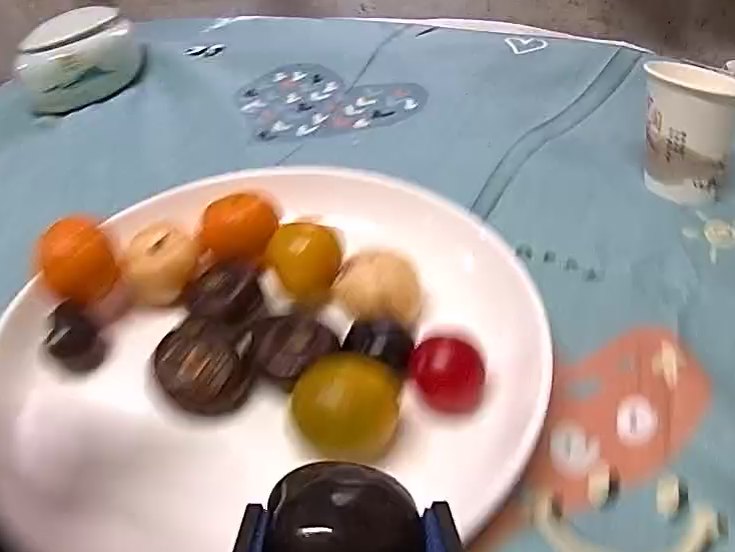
(1) Suppose a camera move to centre the white oval plate at pixel (111, 491) is too small. Which side of centre will the white oval plate at pixel (111, 491) still be on, right or left?
Solution: Left.
(2) Swinging the camera to the right, is the white oval plate at pixel (111, 491) lost from view earlier or later than the middle of the current shot?
Solution: Earlier.
